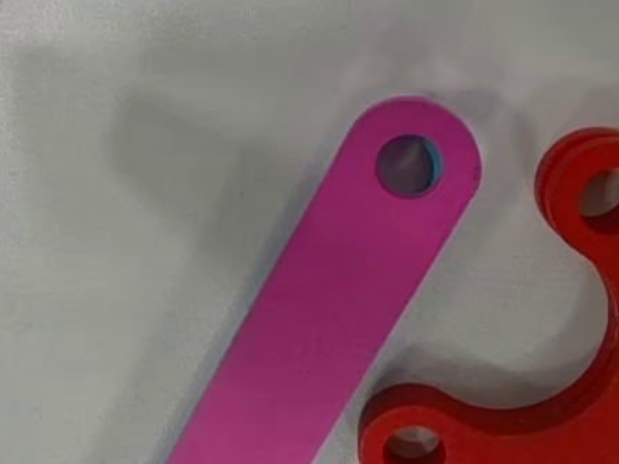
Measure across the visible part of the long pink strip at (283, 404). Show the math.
Actual size ≈ 2.0 cm
Edges: (217, 368), (331, 431)
Size in the image = √((331 - 217)² + (431 - 368)²) = 130 px
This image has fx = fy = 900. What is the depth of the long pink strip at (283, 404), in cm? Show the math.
Distance = focal length × actual size / size in the image = 900 × 2.0 / 130 = 13.8 cm
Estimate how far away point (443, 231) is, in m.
0.13
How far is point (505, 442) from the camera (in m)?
0.14
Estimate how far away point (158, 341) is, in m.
0.15
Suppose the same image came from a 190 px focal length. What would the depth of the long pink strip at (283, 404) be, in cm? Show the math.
Distance = focal length × actual size / size in the image = 190 × 2.0 / 130 = 2.9 cm
